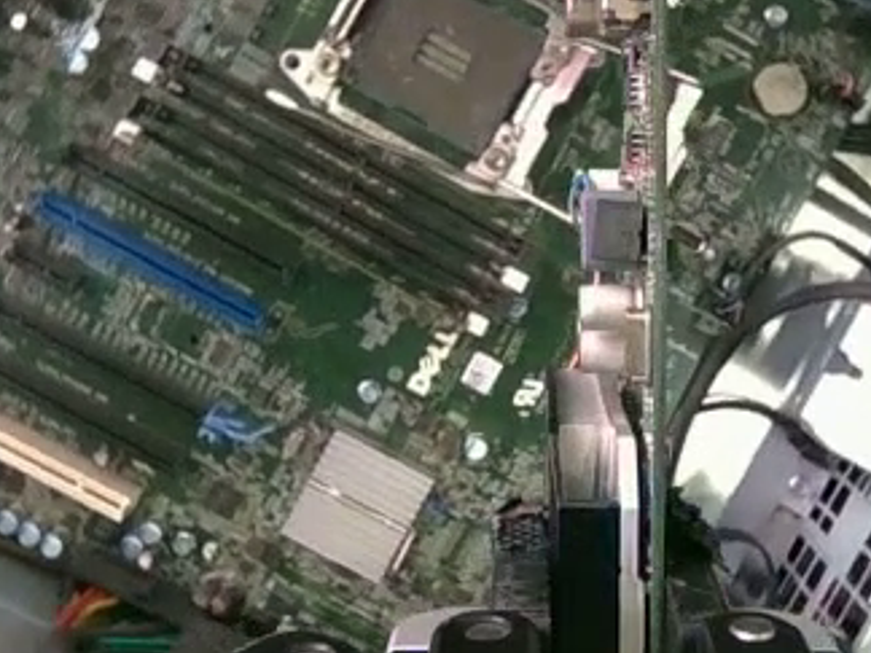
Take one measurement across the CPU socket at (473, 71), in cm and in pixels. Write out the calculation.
Actual span ≈ 8.7 cm
Edges: (339, 4), (553, 111)
Span in pixels = √((553 − 339)² + (111 − 4)²) = 239 px
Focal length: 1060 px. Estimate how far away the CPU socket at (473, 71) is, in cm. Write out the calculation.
Distance = focal length × actual span / span in pixels = 1060 × 8.7 / 239 = 38.6 cm
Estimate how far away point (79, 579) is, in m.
0.368
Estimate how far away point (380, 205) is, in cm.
38.4
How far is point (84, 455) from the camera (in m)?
0.386
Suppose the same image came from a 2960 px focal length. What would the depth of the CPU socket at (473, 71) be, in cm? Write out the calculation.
Distance = focal length × actual span / span in pixels = 2960 × 8.7 / 239 = 107.7 cm
